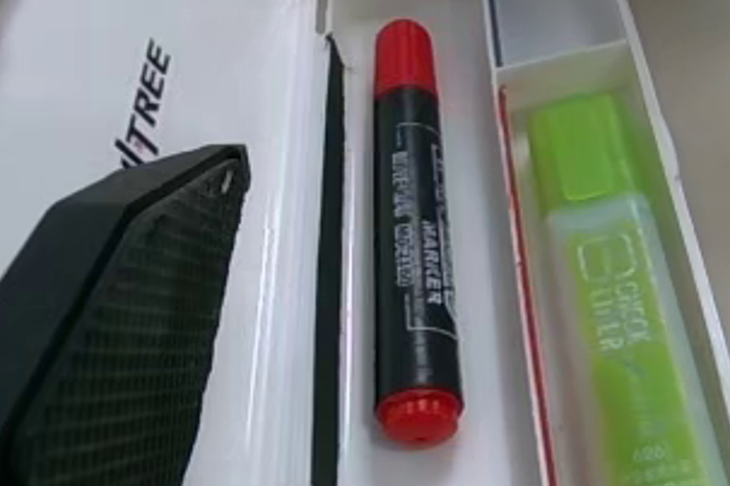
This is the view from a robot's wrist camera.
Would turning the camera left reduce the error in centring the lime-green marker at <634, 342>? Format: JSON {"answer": "no"}
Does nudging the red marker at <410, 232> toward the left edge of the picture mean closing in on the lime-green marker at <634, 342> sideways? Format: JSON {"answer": "no"}
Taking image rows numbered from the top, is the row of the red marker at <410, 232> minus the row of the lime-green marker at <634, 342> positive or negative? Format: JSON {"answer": "negative"}
